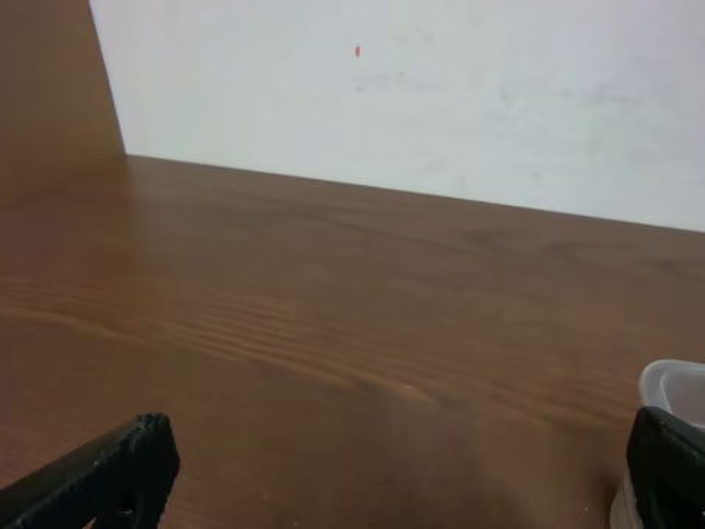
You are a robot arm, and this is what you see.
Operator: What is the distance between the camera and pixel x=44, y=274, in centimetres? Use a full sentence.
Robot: In this image, the depth of pixel x=44, y=274 is roughly 45.5cm.
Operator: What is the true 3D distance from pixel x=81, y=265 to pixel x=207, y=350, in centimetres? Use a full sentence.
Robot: The Euclidean distance from pixel x=81, y=265 to pixel x=207, y=350 measures 18.9cm.
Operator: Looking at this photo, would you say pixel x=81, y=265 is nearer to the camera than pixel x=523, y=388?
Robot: No.
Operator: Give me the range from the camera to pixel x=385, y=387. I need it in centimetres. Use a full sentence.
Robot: Along the camera's viewing axis, pixel x=385, y=387 is 33.0cm out.
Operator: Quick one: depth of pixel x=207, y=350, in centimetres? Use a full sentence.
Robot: Relative to the camera, pixel x=207, y=350 sits at a depth of 36.5cm.
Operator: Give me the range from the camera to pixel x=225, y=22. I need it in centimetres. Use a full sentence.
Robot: From where the picture was taken, pixel x=225, y=22 is about 58.3cm away.
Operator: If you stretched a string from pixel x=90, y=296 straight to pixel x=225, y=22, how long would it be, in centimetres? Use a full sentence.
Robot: The direct distance between pixel x=90, y=296 and pixel x=225, y=22 works out to 36.1cm.
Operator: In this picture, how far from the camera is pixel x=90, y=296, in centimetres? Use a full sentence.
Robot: Seen from the camera, pixel x=90, y=296 lies at a depth of 42.3cm.
